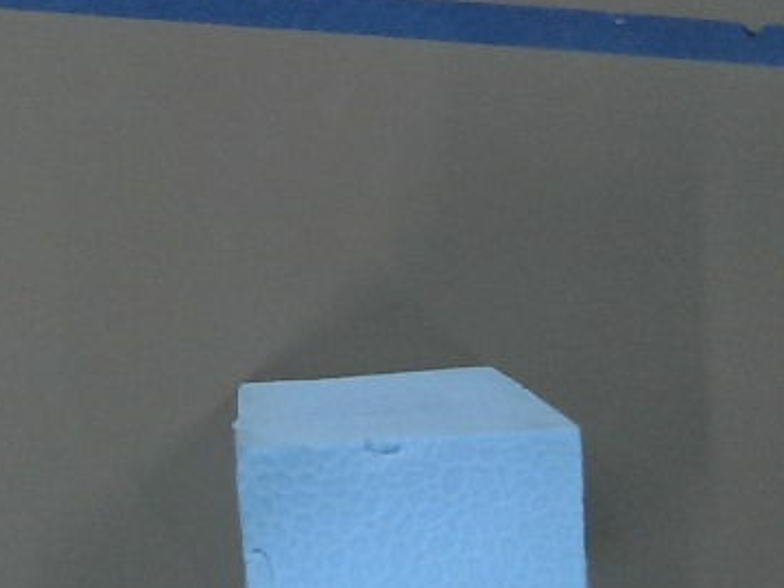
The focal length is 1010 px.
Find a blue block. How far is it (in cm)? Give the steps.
Position in the image: (411, 503)
Endpoints: (243, 532), (581, 515)
Size in the image = √((581 - 243)² + (532 - 515)²) = 338 px
Physical size ≈ 5.8 cm
Depth = focal length · physical size / size in the image = 1010 · 5.8 / 338 = 17.3 cm
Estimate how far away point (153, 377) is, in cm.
23.7
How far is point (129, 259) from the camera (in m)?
0.238
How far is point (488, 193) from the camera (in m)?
0.240
